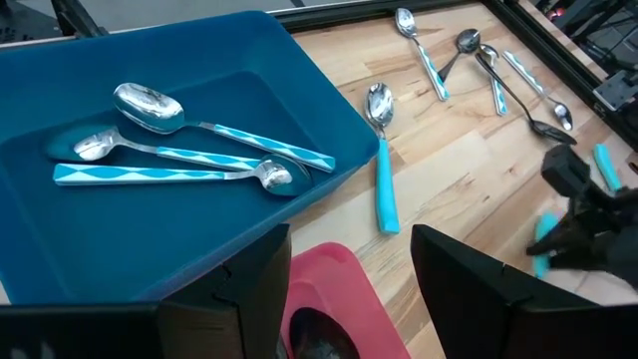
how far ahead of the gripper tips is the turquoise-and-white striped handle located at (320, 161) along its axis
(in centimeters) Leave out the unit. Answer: 20.8
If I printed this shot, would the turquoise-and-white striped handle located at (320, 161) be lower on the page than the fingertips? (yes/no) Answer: no
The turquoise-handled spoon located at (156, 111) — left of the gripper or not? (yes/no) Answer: yes
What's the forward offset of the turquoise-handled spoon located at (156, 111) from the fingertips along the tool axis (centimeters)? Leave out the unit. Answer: 17.9
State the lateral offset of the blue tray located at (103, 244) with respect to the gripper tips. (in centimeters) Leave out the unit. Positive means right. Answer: -17.1
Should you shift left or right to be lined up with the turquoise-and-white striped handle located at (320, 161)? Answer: left
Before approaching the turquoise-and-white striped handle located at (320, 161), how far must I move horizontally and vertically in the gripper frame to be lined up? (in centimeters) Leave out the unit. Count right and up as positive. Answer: -1.3, -3.3
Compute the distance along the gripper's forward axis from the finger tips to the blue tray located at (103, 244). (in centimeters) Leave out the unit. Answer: 10.8
